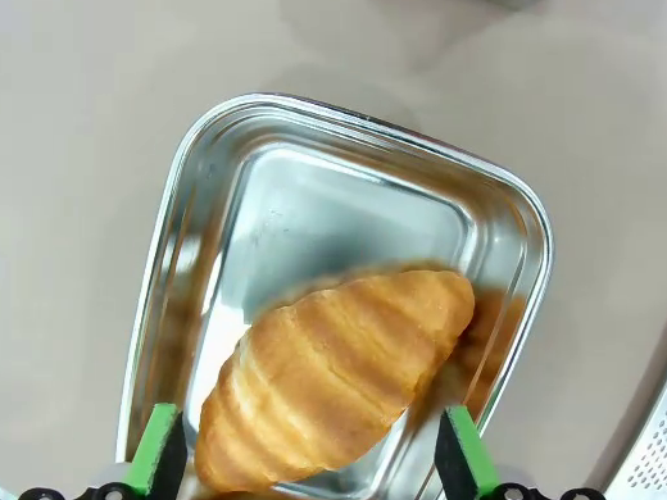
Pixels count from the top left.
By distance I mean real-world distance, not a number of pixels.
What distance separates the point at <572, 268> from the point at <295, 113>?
5.8 inches.

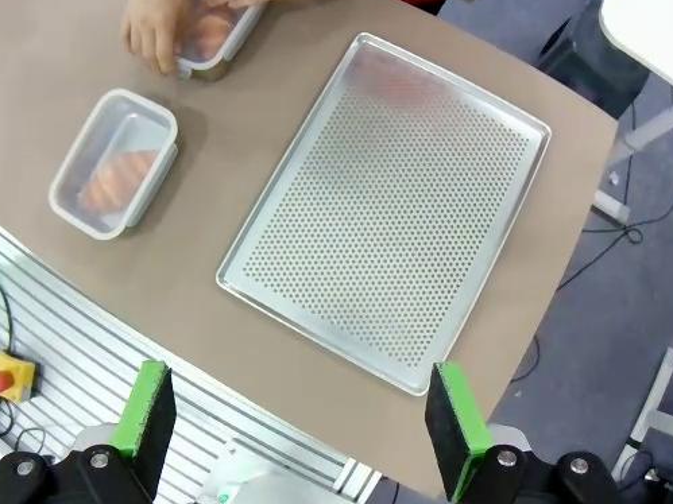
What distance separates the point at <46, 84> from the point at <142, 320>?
16.7 inches.

